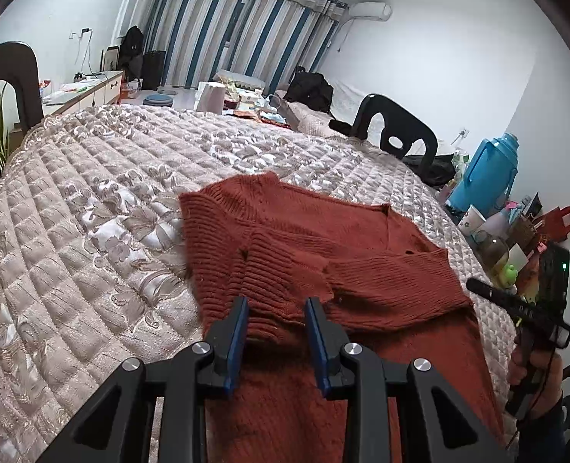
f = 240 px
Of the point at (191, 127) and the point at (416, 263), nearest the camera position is the point at (416, 263).
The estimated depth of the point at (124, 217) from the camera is 161mm.
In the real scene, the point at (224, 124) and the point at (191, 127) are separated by 68mm, point to point.
